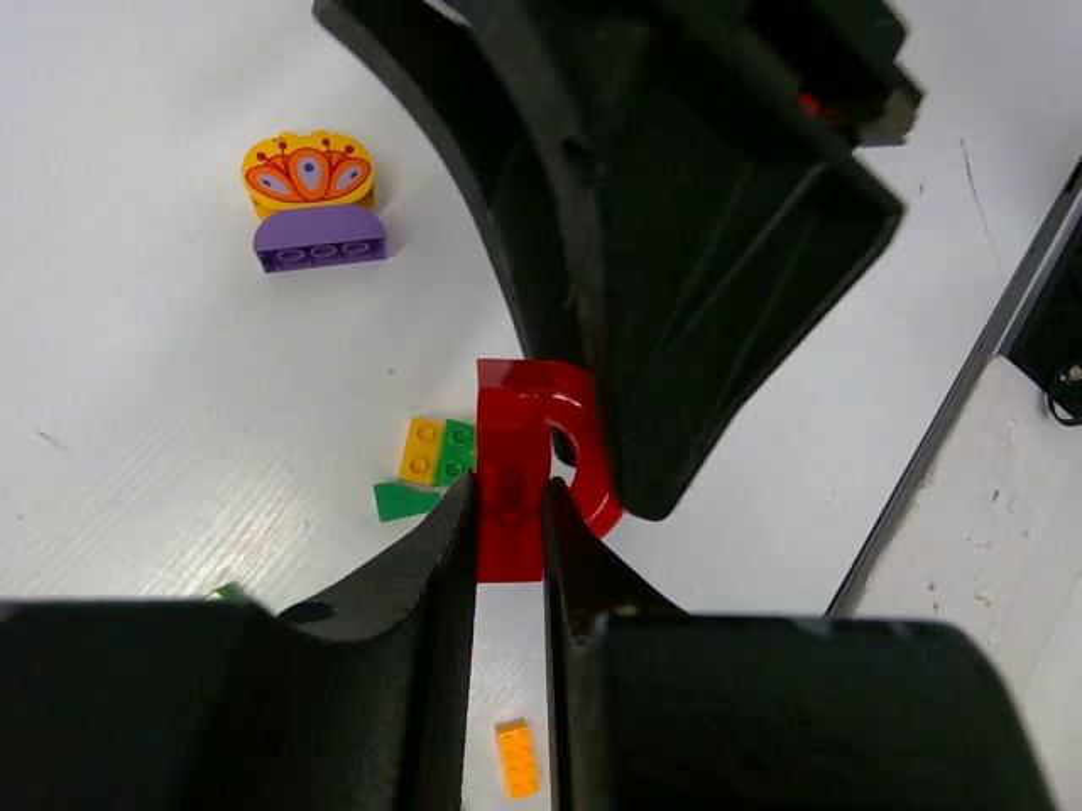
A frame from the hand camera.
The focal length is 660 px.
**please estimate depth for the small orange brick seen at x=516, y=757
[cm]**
32.8

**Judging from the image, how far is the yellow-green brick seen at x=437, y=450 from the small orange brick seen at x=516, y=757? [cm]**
15.8

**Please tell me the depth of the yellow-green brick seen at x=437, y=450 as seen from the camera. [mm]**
329

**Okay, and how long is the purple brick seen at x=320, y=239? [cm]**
6.2

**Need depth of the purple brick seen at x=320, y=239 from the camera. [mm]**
322

